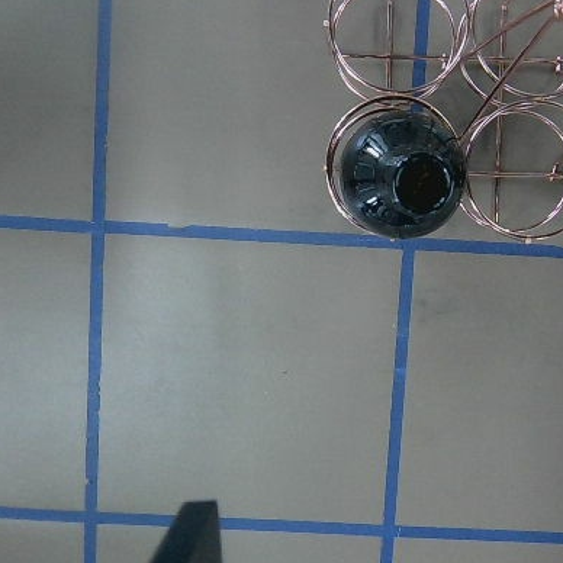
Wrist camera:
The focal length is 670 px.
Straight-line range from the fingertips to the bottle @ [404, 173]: 0.15m.
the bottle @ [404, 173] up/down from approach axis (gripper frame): 0.08m up.
